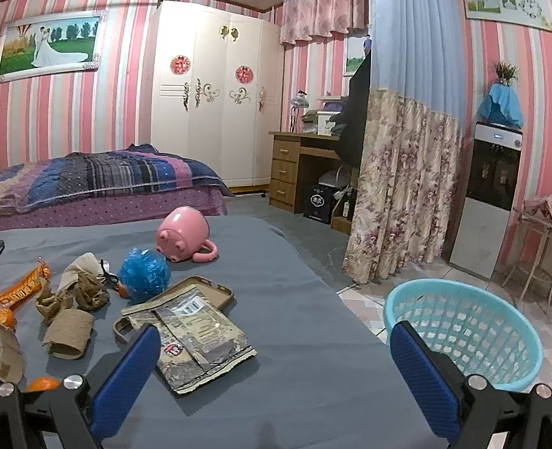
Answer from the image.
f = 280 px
### The whole turquoise basket seen at (461, 333) — depth?
Close to 0.4 meters.

### Which one is more in the foreground, the foil packet seen at (199, 344) or the spot at pixel (329, 47)?
The foil packet seen at (199, 344) is nearer.

### Of the two, the spot at pixel (317, 30) and the spot at pixel (293, 429), which is closest to the camera?
The spot at pixel (293, 429) is closer.

### How far off is the foil packet seen at (199, 344) from the whole turquoise basket seen at (461, 333)?
About 0.4 meters, straight-line.

### For this image, determine the depth of the spot at pixel (330, 105).
About 2.4 meters.

### Work out which of the spot at pixel (491, 147) and the spot at pixel (346, 389) is closer to the camera.
the spot at pixel (346, 389)

